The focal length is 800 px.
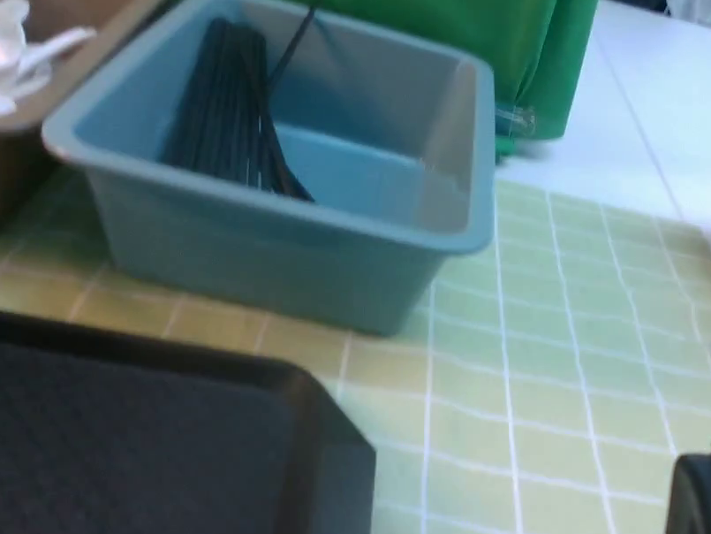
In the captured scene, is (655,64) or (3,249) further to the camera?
(655,64)

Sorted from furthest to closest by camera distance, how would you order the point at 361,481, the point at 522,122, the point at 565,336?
the point at 522,122 → the point at 565,336 → the point at 361,481

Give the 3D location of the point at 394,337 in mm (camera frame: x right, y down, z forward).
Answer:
(22, 40, 455)

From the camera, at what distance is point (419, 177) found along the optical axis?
62.0 centimetres

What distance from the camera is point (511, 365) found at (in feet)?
1.478

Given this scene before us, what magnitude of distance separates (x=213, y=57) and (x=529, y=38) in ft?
0.776

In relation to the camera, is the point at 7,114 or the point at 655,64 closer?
the point at 7,114

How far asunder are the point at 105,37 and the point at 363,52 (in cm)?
18.6

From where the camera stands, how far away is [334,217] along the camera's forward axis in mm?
385

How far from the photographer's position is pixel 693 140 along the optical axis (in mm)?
767

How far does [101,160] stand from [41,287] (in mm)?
90

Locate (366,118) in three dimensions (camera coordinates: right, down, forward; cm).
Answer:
(0.9, -11.5, 63.0)

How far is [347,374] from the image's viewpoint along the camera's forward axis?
42.7 centimetres

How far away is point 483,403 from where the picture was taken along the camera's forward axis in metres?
0.422

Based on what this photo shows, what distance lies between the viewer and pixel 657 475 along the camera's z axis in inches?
15.33

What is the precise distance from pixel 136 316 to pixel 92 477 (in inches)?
4.53

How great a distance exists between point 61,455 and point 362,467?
122 mm

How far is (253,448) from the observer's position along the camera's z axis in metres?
0.359

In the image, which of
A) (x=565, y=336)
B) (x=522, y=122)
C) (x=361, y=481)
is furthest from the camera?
(x=522, y=122)

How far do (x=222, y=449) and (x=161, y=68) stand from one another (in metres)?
0.262

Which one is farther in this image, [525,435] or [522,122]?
[522,122]

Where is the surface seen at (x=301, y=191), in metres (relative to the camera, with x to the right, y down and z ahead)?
(-0.036, -0.052, 0.561)

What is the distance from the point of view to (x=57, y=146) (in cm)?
38.9
